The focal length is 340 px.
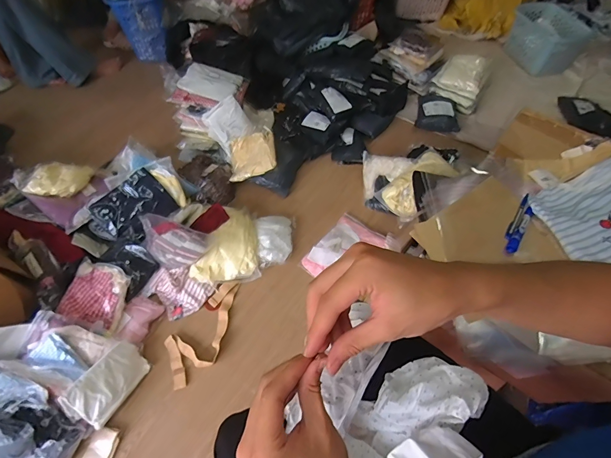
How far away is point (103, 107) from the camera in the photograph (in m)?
1.982

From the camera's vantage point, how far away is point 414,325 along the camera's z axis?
0.260m

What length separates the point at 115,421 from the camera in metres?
1.030

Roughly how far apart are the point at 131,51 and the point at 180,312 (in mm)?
1920

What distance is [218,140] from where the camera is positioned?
1589mm

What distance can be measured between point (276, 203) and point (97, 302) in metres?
0.799

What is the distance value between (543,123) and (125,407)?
1.406m

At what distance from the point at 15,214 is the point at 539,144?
1.706 meters

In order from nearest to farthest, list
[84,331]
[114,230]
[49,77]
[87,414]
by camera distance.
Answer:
[87,414], [84,331], [114,230], [49,77]

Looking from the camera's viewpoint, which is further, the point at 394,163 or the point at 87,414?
the point at 394,163

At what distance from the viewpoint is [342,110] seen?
167.8 cm

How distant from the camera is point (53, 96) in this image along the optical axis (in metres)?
2.016

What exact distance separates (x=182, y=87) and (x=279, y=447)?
1628mm

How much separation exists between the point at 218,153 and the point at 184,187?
0.269 metres

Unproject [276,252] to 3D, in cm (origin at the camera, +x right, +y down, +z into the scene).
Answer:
(-11.1, 9.1, 133.2)

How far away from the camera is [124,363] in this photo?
1.066 metres

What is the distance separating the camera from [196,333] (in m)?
1.189

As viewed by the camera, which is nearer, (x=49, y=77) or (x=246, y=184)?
(x=246, y=184)

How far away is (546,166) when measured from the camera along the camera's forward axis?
2.641 feet

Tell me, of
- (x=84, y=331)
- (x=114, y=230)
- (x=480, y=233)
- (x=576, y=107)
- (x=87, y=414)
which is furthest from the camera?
(x=576, y=107)

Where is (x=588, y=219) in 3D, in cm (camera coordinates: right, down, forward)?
(54.4, -1.9, 65.9)

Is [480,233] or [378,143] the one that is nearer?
[480,233]

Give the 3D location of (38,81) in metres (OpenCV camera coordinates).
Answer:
(-1.537, -0.848, 1.974)
